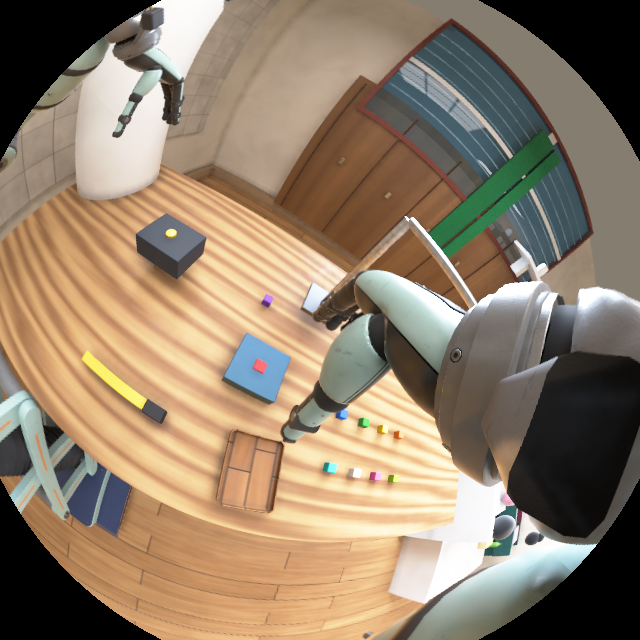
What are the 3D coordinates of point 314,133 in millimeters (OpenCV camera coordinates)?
(-49, -1670, 1417)

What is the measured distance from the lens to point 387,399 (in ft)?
1.769

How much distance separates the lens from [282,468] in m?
0.319

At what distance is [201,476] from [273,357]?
25.6cm

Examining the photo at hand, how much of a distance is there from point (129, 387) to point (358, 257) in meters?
2.210

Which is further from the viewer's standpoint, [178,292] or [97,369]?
[178,292]

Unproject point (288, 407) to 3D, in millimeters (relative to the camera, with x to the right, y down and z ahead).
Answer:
(-61, 169, 390)

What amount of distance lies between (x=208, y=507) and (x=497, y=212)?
98.41 inches

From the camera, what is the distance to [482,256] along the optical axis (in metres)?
1.727

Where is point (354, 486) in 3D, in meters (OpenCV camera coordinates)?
(0.074, 0.358, 0.362)

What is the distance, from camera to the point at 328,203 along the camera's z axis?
1819mm

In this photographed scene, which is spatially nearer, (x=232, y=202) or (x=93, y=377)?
(x=93, y=377)

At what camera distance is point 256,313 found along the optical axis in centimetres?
45.6

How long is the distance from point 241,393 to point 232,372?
48mm

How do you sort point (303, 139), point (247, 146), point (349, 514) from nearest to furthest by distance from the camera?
point (349, 514), point (303, 139), point (247, 146)

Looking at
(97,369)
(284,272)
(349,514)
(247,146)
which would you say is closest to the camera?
(97,369)

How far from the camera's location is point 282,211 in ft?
6.602

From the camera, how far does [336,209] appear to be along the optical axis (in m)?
1.847

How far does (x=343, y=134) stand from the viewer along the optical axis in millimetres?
1302

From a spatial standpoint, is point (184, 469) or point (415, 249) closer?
point (184, 469)

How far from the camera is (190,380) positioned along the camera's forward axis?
1.031 feet

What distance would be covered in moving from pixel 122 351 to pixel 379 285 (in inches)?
16.14

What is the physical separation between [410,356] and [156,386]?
1.244 feet
